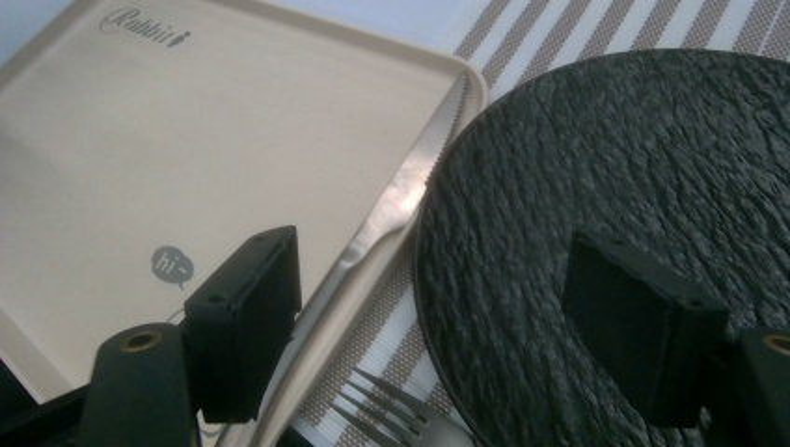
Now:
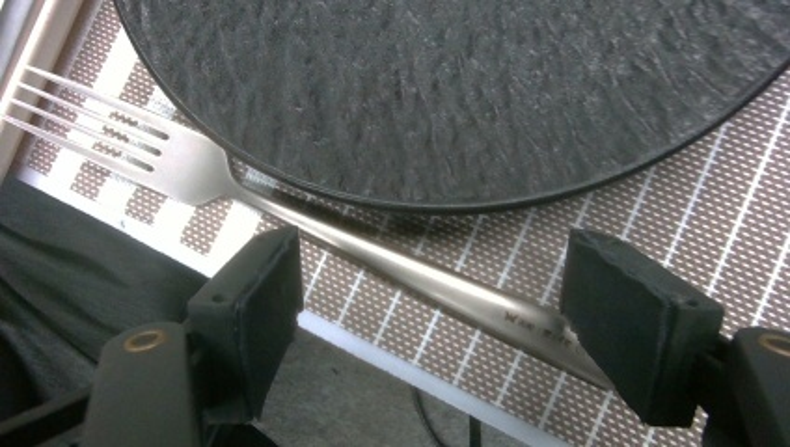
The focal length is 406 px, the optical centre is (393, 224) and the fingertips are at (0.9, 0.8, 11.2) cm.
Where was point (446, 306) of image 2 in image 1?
out of view
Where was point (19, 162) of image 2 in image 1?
[296, 413]
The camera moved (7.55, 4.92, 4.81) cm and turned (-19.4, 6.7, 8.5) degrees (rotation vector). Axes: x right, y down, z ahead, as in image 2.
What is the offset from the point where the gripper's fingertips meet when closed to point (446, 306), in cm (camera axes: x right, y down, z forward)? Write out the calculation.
In image 1: out of view, so can't triangulate
Depth ≈ 11.9 cm
Right of the camera = (x - centre x) × depth / focal length = (446 - 393) × 11.9 / 406 = 1.6 cm
Down from the camera = (y - centre y) × depth / focal length = (306 - 224) × 11.9 / 406 = 2.4 cm
From the fingertips = (right, down, depth) - fingertips = (1.6, 2.4, 11.9) - (0.9, 0.8, 11.2) = (0.7, 1.6, 0.7) cm
Is that point where the fingertips would close? maybe
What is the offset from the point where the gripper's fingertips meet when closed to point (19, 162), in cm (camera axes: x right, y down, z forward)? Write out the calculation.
In image 1: (296, 413)
Lens distortion: small
With the camera's turn undone = (296, 413) rotated by (19.4, -6.7, -8.5) degrees = (274, 281)
Parallax in x = 274 - 19 = 255 px
Pixels from centre = 274 - 393 = -119 px
Depth = (focal length × move right - pixels from centre × move ahead) / parallax = (406 × 7.55 - (-119) × 4.81) / 255 = (3065.3 - (-572.39)) / 255 = 3637.69 / 255 = 14.3 cm
Right of the camera = (x - centre x) × depth / focal length = (19 - 393) × 14.3 / 406 = -13.2 cm
Down from the camera = (y - centre y) × depth / focal length = (162 - 224) × 14.3 / 406 = -2.2 cm
From the fingertips = (right, down, depth) - fingertips = (-13.2, -2.2, 14.3) - (0.9, 0.8, 11.2) = (-14.1, -3.0, 3.1) cm
Is that point where the fingertips would close? no
